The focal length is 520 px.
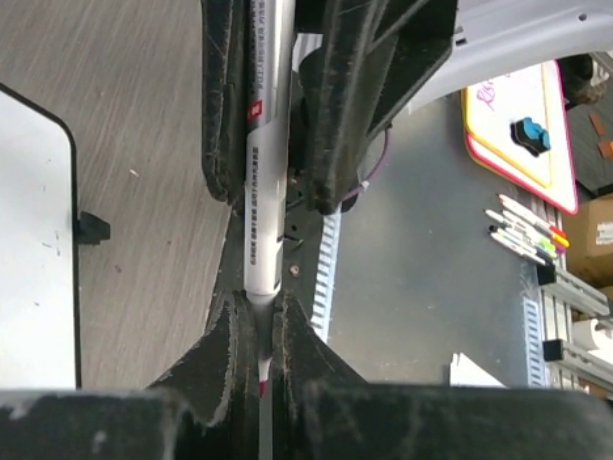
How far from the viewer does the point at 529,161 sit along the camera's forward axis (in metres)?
0.85

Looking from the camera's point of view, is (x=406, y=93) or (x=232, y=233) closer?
(x=406, y=93)

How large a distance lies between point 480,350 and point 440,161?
0.848 ft

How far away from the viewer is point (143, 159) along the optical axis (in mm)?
443

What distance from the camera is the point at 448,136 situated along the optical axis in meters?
0.76

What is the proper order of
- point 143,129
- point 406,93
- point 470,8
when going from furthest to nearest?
point 143,129, point 470,8, point 406,93

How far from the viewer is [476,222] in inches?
28.94

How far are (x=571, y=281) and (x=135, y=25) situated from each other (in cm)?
70.9

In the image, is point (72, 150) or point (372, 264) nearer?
point (72, 150)

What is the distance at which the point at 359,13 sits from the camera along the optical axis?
0.358 feet

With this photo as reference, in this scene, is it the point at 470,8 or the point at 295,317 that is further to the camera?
the point at 470,8

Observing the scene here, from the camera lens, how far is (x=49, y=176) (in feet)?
1.14

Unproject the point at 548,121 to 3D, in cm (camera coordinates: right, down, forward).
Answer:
(42.3, -19.1, 92.8)

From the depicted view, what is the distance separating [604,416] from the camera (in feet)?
0.11

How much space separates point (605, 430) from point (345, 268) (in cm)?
51.8

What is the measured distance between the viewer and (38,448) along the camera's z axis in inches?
1.20

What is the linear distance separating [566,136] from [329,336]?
0.69 m

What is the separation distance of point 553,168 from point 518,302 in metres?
0.28

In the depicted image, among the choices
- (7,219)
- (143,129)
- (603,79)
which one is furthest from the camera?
(603,79)

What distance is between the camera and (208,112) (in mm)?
114

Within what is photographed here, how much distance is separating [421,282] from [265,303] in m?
0.51

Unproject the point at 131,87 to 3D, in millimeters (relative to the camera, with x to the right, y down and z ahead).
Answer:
(-159, -130, 458)

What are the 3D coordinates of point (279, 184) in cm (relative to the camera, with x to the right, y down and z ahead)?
(-0.7, -1.1, 12.6)
